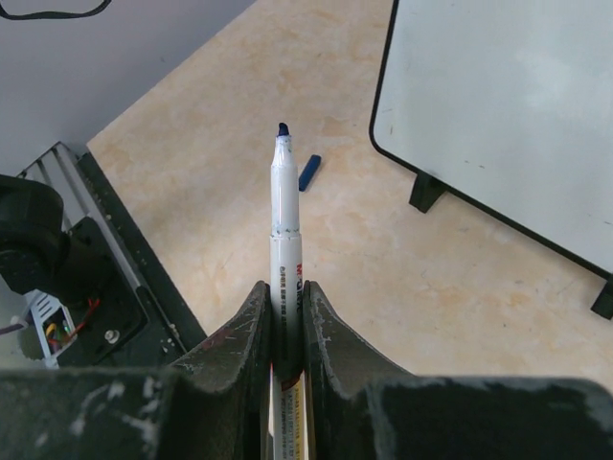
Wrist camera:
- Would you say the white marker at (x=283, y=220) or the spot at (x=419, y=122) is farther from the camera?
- Of the white marker at (x=283, y=220) and the spot at (x=419, y=122), the one farther from the camera is the spot at (x=419, y=122).
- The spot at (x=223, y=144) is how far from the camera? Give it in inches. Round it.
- The spot at (x=223, y=144) sits 20 inches from the camera.
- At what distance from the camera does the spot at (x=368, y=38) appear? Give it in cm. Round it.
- From where the picture was taken, the spot at (x=368, y=38) is about 52 centimetres away.
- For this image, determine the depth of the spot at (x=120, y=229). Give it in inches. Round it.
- The spot at (x=120, y=229) appears at a camera distance of 20 inches.
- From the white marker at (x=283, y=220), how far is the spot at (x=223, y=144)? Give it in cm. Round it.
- The estimated distance from the spot at (x=223, y=144) to the white marker at (x=283, y=220) is 42 centimetres.
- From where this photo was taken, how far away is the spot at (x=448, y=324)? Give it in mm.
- The spot at (x=448, y=324) has a depth from the camera of 319 millimetres.
